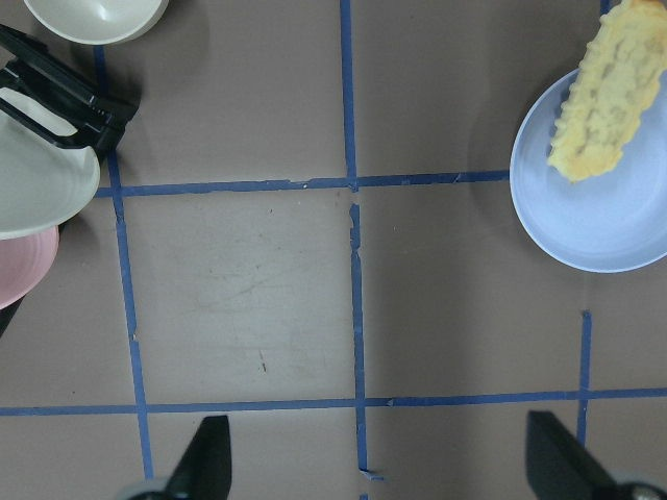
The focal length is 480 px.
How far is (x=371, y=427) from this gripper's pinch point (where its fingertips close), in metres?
0.40

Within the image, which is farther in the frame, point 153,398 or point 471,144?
point 153,398

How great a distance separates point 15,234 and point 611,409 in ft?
1.95

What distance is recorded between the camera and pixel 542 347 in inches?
20.23

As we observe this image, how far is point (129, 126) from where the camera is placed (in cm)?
48.1

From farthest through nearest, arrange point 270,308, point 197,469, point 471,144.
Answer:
1. point 270,308
2. point 471,144
3. point 197,469

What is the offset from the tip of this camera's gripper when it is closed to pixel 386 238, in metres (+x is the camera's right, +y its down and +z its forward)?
(0.039, -0.072, 0.336)

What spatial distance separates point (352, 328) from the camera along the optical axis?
20.27 inches

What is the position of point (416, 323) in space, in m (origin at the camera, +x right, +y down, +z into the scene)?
(0.085, 0.076, 0.512)

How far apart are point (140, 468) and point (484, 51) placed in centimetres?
57.7

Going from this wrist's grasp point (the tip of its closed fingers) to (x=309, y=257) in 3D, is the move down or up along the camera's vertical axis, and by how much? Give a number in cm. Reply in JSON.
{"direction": "up", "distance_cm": 5.1}

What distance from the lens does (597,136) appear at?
424 millimetres

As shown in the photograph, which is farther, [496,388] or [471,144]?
[496,388]

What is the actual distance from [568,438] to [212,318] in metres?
0.44

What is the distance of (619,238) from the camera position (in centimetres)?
48.4

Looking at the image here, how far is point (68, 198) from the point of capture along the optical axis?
1.394 feet

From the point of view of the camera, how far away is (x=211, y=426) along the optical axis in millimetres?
137

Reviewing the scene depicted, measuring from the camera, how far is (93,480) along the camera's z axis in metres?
0.55

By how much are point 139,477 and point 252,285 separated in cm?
26.5

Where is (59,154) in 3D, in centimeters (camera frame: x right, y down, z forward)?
(-26.4, -9.3, 46.1)

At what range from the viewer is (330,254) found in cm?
50.1

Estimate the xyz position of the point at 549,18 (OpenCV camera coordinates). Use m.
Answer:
(0.202, -0.221, 0.455)

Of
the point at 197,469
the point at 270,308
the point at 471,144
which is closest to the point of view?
the point at 197,469

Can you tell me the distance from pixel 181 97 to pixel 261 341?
262 mm

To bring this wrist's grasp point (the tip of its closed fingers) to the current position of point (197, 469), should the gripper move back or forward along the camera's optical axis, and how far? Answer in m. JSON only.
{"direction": "back", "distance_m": 0.044}

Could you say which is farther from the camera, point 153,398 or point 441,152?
point 153,398

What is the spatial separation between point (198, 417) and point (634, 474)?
0.49 m
